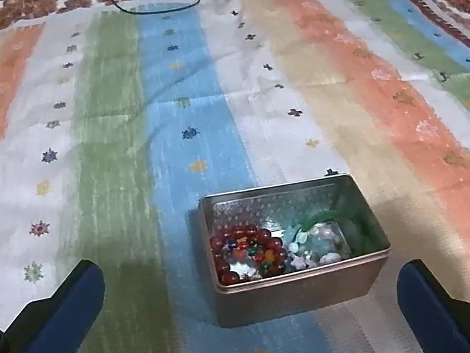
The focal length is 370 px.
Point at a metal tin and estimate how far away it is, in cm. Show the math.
Location: (274, 207)
Endpoints: (281, 185), (309, 310)
Size in the image = √((309 − 281)² + (310 − 185)²) = 128 px
True size ≈ 11.1 cm
Distance from the camera = focal length × true size / size in the image = 370 × 11.1 / 128 = 32.1 cm
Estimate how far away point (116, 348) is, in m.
0.255
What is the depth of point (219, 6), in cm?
73.3
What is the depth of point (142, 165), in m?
0.410
